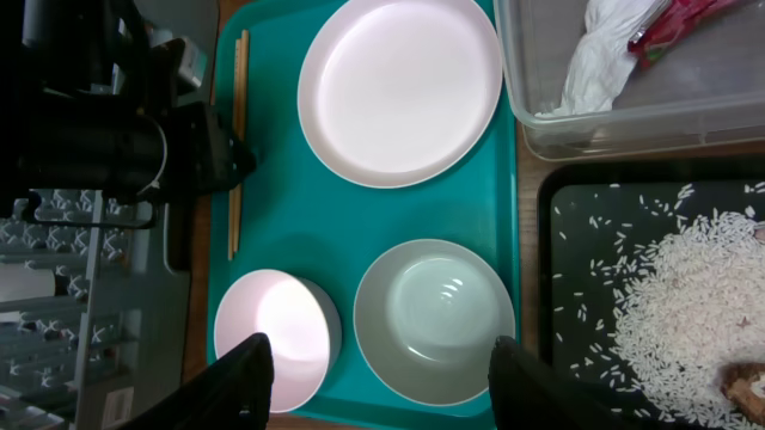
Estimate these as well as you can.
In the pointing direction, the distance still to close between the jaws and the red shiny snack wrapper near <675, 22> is 21 cm.
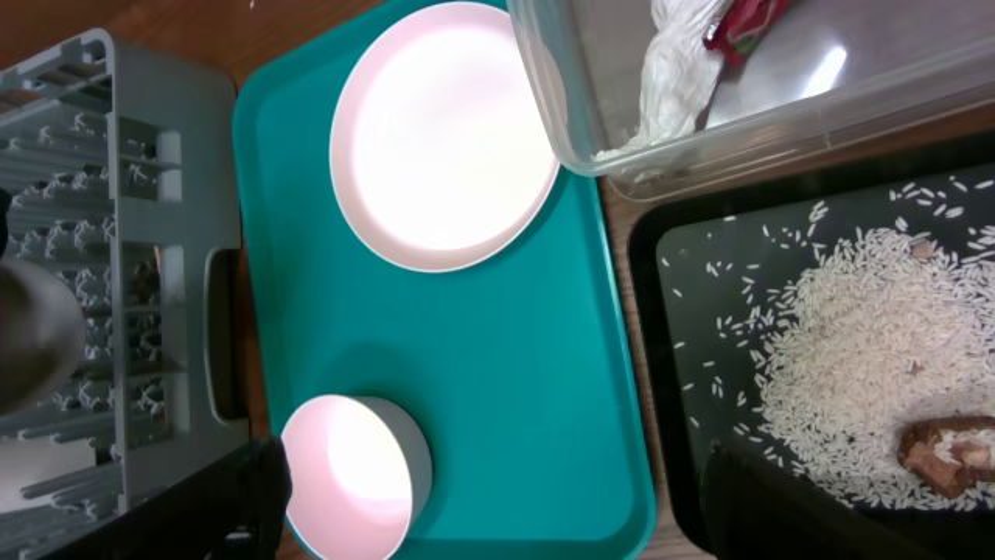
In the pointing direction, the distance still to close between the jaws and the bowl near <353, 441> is 23 cm.
